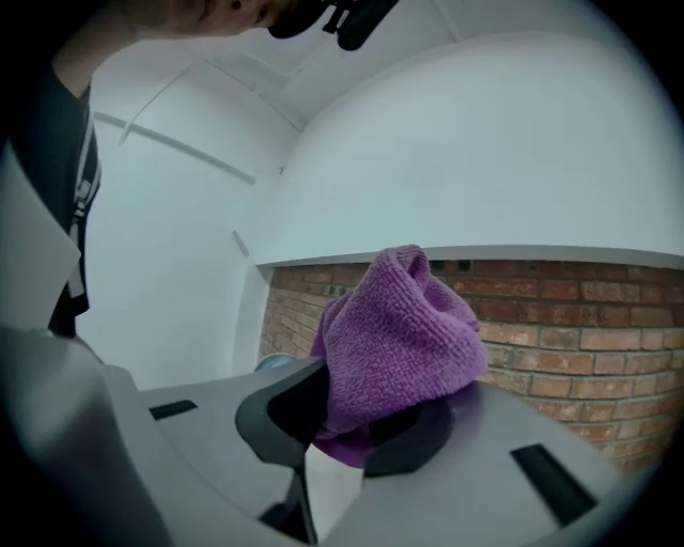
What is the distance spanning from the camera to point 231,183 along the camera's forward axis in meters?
1.028

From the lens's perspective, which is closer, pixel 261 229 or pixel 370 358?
pixel 370 358

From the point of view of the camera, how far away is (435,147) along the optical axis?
362 mm

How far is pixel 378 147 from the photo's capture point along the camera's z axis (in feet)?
1.710

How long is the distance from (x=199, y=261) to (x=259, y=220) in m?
0.557

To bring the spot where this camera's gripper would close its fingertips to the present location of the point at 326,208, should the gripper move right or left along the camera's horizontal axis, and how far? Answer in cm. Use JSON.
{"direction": "left", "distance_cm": 7.2}

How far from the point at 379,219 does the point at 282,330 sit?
0.858 m

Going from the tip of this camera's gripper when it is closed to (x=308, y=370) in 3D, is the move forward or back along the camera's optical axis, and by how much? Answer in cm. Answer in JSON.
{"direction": "back", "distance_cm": 2.4}

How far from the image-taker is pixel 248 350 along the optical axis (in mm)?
1090

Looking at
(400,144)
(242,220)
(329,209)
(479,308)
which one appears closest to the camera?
(479,308)

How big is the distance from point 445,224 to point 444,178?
13.5 cm

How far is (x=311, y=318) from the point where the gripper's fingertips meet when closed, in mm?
709

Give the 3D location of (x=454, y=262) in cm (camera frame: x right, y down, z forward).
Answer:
(31.8, -4.2, 41.8)

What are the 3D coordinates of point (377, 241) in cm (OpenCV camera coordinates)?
(8.9, -9.5, 43.3)

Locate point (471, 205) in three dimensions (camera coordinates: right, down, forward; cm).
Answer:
(27.4, -15.4, 28.2)

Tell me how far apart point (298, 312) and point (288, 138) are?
5.748ft

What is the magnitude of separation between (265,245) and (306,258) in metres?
0.578

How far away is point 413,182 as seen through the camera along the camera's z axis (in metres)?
0.394

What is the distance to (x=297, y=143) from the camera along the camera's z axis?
4.476 feet

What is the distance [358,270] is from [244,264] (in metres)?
0.953

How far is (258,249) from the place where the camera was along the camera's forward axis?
3.807 ft

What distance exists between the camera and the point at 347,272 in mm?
690

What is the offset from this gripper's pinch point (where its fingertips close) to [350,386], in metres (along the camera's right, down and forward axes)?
(0.009, 0.004, -0.031)

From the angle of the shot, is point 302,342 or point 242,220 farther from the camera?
point 242,220

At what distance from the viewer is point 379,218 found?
0.446 meters

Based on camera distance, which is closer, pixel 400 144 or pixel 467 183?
pixel 467 183

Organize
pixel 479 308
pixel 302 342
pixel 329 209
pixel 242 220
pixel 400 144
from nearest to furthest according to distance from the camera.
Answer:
1. pixel 479 308
2. pixel 400 144
3. pixel 329 209
4. pixel 302 342
5. pixel 242 220
